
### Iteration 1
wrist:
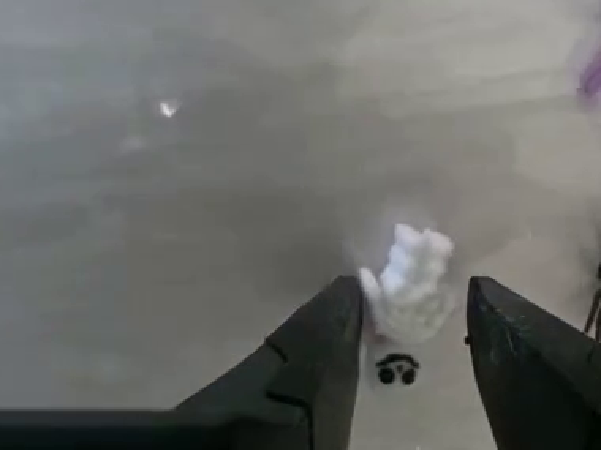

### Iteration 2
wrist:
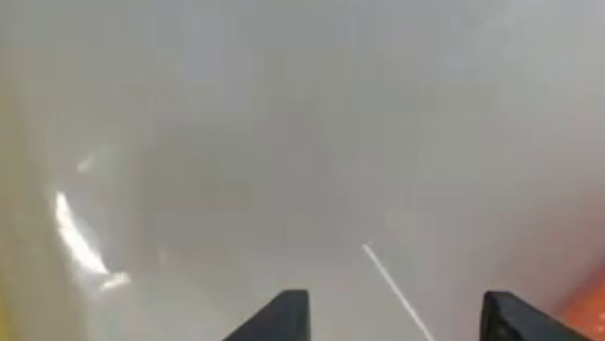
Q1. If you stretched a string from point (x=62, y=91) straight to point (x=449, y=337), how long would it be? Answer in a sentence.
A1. Measured point to point, point (x=62, y=91) and point (x=449, y=337) are 6.9 inches apart.

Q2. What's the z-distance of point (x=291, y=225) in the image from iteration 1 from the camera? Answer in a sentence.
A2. The distance from the camera to point (x=291, y=225) in the image from iteration 1 comes out to 4.0 inches.

